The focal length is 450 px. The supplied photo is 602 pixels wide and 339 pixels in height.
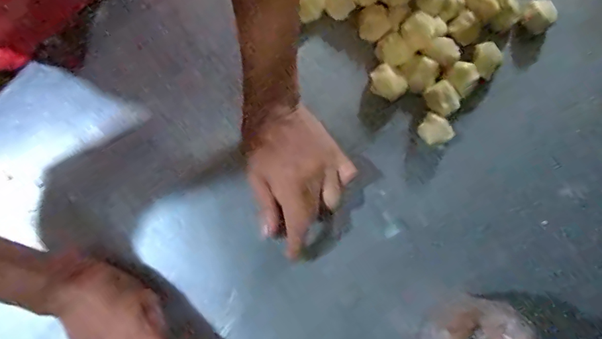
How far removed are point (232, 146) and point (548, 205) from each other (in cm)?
37.6

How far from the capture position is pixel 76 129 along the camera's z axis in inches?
19.05

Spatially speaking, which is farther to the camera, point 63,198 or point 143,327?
point 63,198

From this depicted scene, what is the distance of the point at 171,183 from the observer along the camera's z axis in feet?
1.600

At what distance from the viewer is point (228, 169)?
1.639 ft

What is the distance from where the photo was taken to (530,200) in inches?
20.78

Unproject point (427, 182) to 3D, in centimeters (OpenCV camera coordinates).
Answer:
(13.7, 1.3, 48.3)

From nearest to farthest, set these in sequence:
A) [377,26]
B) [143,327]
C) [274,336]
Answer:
1. [143,327]
2. [274,336]
3. [377,26]

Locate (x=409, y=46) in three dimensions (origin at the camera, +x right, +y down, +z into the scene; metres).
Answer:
(0.121, -0.136, 0.493)

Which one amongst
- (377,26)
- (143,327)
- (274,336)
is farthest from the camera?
(377,26)

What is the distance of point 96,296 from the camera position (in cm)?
40.1

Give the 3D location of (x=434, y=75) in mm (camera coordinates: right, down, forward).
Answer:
(147, -103, 487)

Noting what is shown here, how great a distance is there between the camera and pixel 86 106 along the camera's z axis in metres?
0.488

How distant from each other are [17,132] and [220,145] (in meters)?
0.215

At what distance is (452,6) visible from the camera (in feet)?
1.608

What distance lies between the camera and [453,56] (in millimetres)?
490

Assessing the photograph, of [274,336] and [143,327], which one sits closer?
[143,327]

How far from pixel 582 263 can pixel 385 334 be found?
0.245 metres

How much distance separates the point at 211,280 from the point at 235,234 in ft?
0.178

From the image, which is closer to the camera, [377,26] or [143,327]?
[143,327]

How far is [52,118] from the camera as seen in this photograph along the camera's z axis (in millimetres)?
483

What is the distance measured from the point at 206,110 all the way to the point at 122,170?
4.38 inches

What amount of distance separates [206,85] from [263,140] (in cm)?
11.7
